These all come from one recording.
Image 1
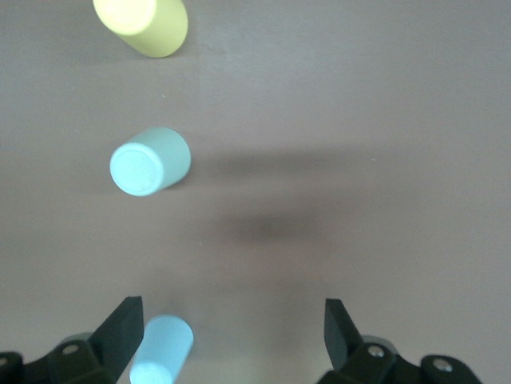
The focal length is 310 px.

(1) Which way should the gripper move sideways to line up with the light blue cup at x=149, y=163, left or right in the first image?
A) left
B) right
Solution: A) left
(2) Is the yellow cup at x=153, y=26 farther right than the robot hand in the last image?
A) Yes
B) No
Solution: B) No
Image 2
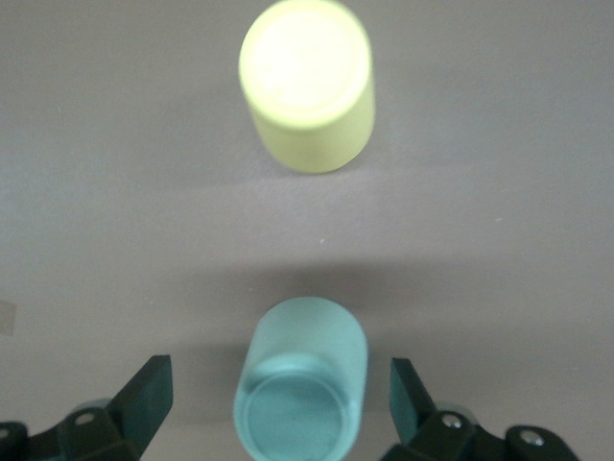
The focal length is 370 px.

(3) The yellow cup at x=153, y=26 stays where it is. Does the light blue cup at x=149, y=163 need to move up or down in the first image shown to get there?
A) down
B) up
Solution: B) up
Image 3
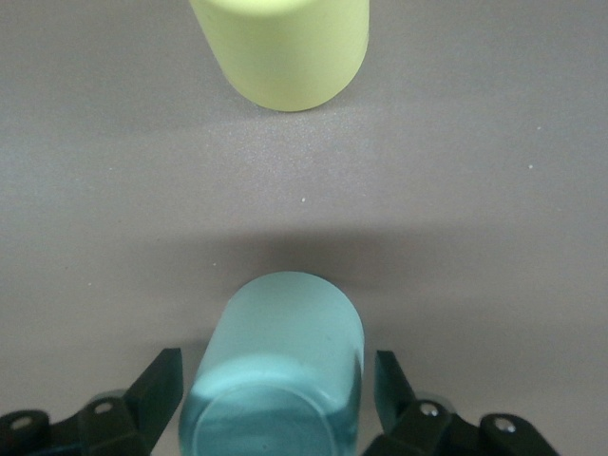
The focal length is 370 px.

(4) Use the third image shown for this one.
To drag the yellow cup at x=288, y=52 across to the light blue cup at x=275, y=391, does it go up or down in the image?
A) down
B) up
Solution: A) down
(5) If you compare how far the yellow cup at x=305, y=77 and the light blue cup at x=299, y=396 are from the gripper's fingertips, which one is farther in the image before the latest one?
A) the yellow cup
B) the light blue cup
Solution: A) the yellow cup
